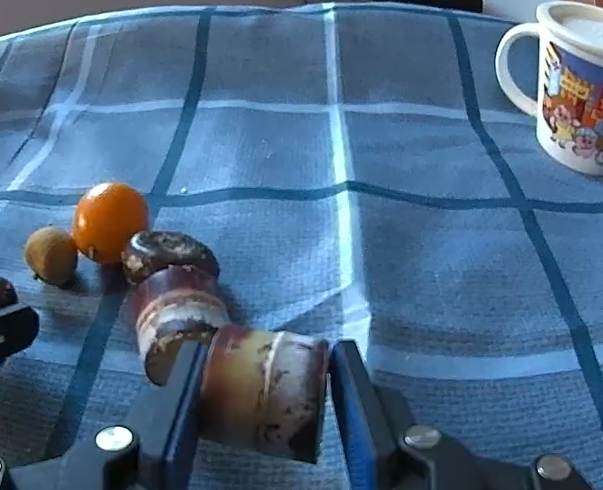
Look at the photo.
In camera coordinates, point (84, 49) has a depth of 0.332m.
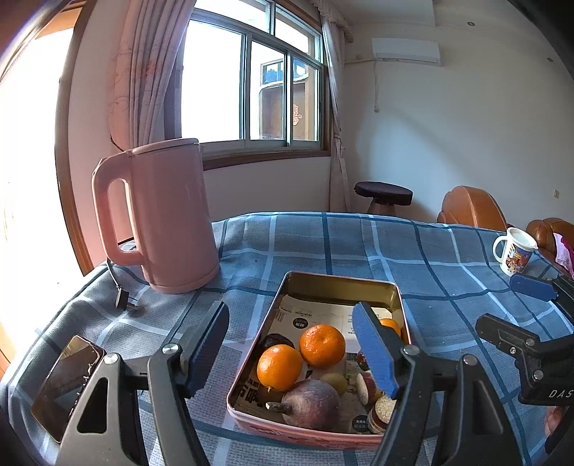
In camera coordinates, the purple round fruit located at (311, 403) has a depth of 0.128m.
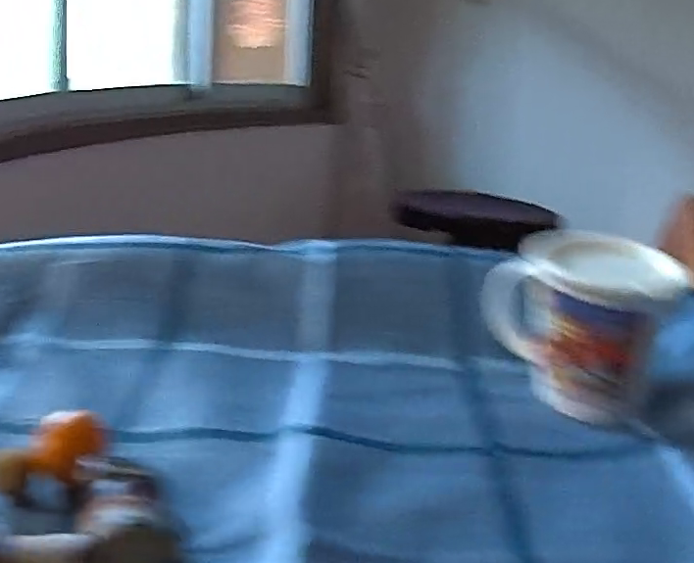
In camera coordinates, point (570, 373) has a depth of 0.339m.
